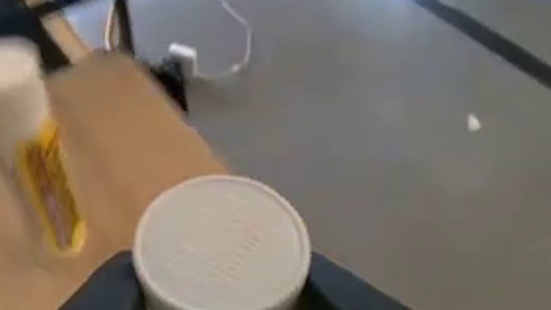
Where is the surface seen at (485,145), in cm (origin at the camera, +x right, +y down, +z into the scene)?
(48.9, -2.2, 161.5)

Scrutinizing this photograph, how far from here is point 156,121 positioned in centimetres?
23.5

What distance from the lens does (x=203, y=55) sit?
5.891 feet

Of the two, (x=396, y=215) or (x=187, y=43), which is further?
(x=187, y=43)

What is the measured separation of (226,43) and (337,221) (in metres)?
0.678

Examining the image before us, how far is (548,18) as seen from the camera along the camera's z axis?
196.9 cm

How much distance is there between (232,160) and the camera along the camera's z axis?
5.047 feet

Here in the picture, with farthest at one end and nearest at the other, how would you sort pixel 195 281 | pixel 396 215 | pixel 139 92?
pixel 396 215 > pixel 139 92 > pixel 195 281

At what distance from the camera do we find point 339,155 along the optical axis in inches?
61.90

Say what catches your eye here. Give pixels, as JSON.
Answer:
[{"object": "clear white-capped bottle", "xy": [213, 301]}]

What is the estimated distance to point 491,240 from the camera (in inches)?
56.26

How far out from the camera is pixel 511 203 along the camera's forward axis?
58.98 inches

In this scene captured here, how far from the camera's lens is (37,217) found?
173 mm

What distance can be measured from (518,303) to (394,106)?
582 millimetres

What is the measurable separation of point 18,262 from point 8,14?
1.122 feet

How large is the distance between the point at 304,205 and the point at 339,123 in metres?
0.283

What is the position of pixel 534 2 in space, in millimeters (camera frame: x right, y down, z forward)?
(745, -447, 2021)

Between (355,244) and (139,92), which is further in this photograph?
(355,244)
